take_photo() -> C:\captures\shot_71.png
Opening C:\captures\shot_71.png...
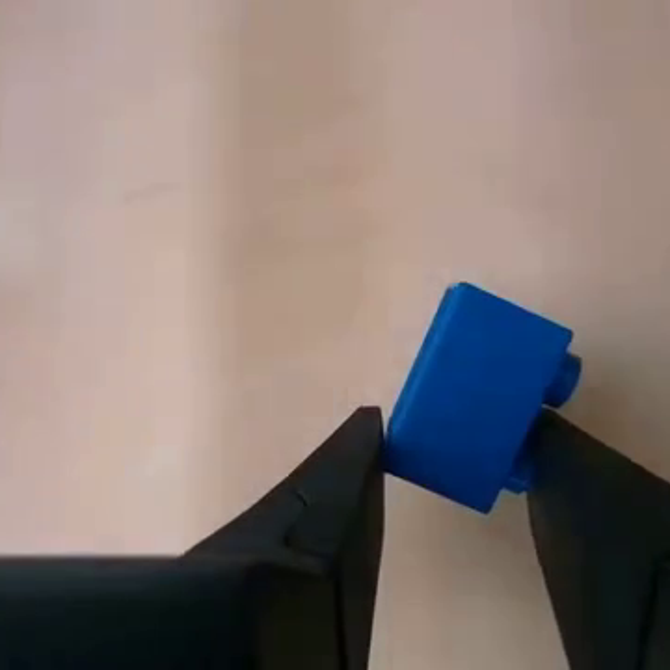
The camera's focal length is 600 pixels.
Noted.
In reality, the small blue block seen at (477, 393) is 2 centimeters wide.
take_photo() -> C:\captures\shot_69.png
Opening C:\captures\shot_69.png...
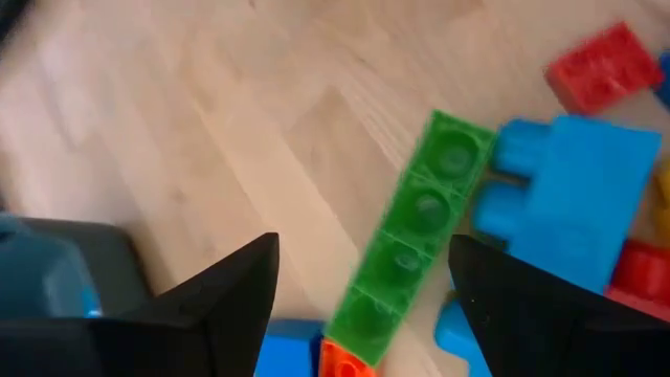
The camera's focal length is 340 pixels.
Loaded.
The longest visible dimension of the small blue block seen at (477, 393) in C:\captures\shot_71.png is 3 centimeters.
